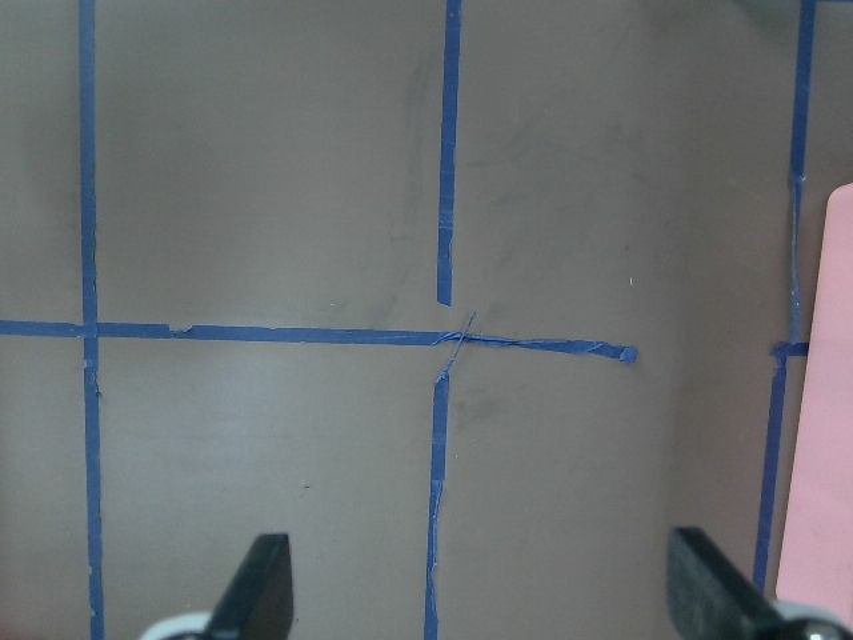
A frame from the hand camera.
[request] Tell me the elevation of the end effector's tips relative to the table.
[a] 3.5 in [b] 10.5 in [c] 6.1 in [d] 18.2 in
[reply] [b] 10.5 in
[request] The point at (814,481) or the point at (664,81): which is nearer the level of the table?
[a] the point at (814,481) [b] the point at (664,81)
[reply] [b] the point at (664,81)
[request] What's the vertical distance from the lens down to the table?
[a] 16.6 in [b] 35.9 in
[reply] [a] 16.6 in
